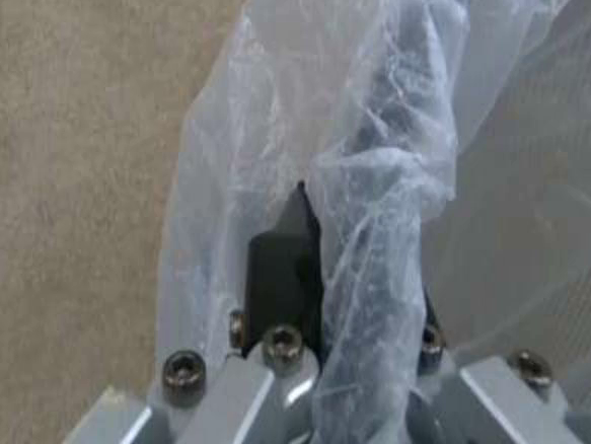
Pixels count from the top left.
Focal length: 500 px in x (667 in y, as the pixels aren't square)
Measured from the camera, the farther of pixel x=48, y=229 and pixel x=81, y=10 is pixel x=81, y=10.
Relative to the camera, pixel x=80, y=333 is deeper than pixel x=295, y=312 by 262 mm.
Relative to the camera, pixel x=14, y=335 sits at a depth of 366 mm.
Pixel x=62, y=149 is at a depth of 420 mm.
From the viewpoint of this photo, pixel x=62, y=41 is 457 mm away.
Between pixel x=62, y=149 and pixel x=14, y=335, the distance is 125 mm.
